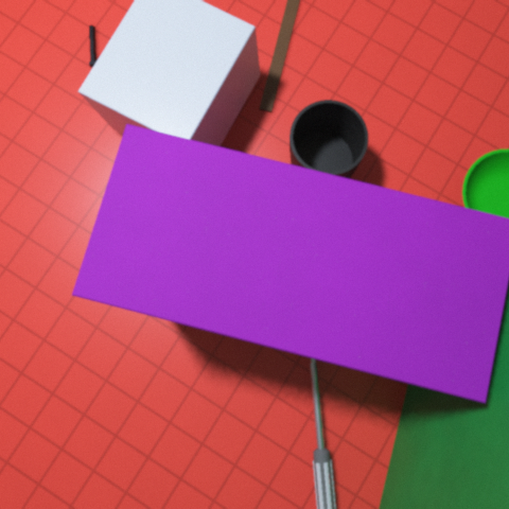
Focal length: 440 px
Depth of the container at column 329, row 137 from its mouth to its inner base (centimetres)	5.7cm
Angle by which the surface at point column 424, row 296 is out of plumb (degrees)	90 deg
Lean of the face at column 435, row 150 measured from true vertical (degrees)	90 deg
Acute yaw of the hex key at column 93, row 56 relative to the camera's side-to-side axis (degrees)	85 deg
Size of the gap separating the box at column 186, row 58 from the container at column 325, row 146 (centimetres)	6.3cm
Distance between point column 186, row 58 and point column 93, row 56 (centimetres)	13.6cm
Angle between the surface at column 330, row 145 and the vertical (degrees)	90 deg
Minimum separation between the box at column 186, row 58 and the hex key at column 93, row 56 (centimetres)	3.7cm
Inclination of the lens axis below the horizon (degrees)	81 deg
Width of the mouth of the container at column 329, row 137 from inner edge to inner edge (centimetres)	6.0cm
